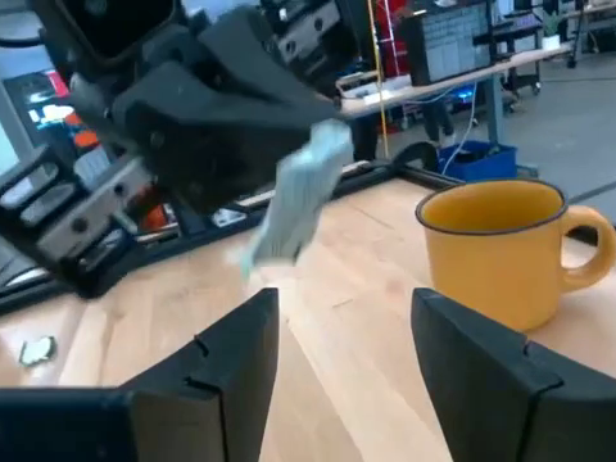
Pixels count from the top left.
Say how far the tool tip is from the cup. roughly 0.243 metres
